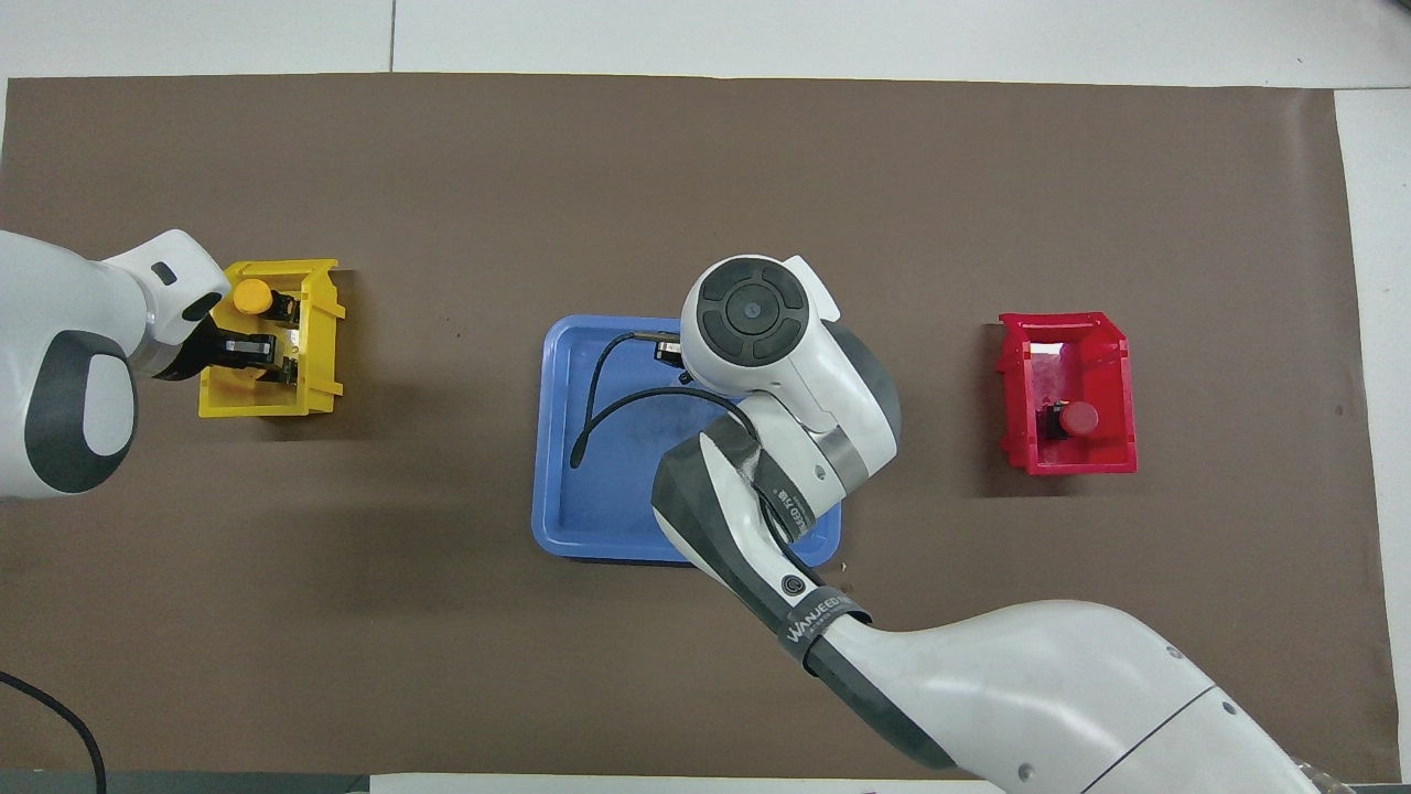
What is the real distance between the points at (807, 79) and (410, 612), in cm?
76.2
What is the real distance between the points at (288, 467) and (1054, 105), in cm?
97.7
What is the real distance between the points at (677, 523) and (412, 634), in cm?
49.2
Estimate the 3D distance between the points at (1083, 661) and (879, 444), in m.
0.18
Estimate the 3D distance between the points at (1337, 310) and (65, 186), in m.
1.49
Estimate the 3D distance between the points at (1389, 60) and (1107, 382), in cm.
55.7
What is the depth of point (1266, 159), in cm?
88.6
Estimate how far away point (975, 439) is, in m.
0.85
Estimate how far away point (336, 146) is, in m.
0.89
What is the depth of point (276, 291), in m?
0.83
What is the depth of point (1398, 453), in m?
0.85
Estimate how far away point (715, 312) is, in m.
0.46
